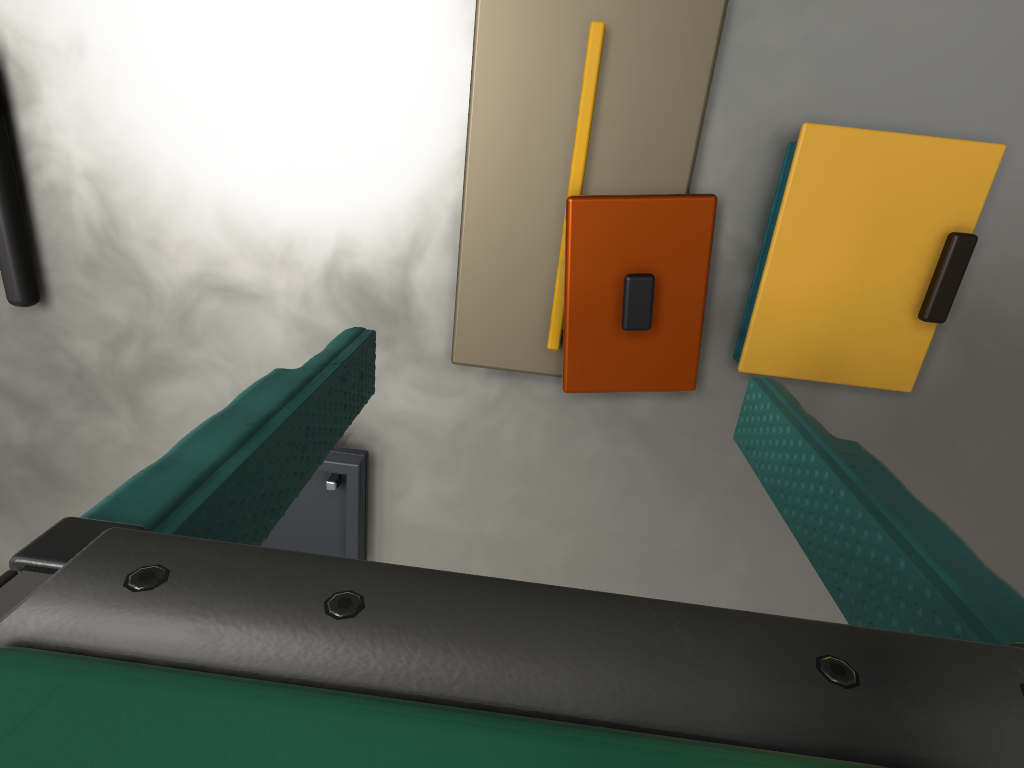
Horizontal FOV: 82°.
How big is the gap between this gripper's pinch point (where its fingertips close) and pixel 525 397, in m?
0.192

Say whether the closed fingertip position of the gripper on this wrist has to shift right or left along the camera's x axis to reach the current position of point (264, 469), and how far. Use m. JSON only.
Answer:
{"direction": "left", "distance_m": 0.069}

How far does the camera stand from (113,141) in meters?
0.356

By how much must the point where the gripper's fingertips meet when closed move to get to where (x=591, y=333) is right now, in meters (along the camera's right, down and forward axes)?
(0.032, -0.031, 0.150)

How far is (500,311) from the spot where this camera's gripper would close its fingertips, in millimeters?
168

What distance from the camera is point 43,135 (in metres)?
0.357

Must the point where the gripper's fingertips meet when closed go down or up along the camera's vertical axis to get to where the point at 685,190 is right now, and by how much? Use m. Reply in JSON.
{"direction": "up", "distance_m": 0.110}

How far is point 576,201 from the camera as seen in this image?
0.328 meters

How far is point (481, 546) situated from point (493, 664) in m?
0.394

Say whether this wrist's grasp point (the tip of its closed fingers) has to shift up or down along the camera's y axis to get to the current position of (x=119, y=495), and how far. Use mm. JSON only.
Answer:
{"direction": "down", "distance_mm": 19}

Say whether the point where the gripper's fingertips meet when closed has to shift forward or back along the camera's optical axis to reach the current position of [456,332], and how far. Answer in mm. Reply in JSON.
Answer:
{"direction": "forward", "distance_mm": 168}

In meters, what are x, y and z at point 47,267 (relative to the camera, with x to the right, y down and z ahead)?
(-0.306, -0.077, 0.388)

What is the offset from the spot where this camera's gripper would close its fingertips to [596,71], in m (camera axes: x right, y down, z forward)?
(0.029, -0.165, 0.104)

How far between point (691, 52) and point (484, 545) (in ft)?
1.136

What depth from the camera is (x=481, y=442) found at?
1.359 feet

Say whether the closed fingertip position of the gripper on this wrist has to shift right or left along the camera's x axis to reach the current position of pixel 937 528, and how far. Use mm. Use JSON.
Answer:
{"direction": "right", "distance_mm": 72}

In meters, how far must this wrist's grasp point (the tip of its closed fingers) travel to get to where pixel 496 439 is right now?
0.210

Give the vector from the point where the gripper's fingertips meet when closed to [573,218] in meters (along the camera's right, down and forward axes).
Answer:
(0.019, -0.093, 0.124)

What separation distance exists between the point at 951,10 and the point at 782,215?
0.128 meters

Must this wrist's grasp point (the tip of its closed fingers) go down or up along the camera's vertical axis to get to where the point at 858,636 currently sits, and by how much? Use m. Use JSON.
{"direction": "down", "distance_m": 0.032}
